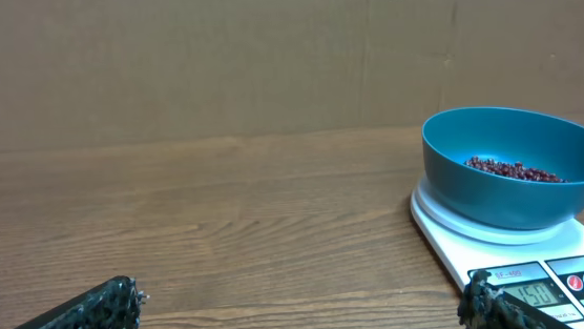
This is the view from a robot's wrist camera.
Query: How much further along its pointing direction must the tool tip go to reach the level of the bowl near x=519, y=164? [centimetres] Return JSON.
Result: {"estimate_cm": 28.9}
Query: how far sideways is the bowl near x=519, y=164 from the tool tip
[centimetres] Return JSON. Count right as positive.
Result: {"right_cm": 24.9}
